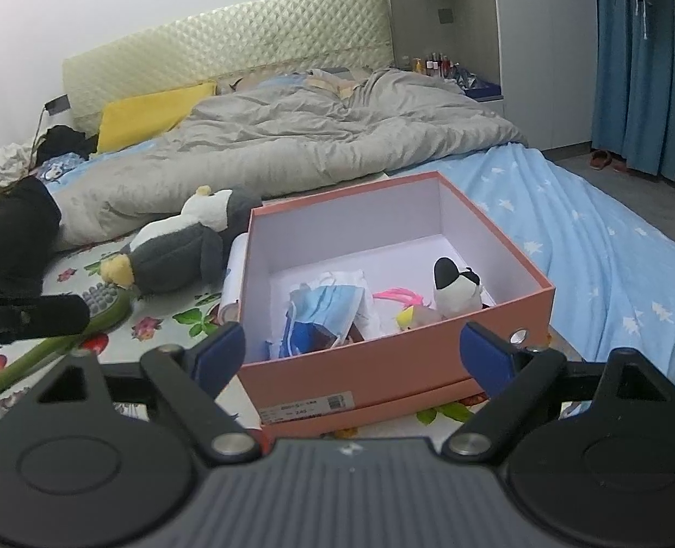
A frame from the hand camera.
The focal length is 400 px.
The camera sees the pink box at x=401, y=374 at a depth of 367 mm.
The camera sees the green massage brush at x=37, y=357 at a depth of 535 mm.
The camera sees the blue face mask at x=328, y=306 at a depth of 476 mm.
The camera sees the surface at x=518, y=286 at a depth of 421 mm.
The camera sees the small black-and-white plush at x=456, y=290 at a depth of 434 mm.
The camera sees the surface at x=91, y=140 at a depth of 1755 mm.
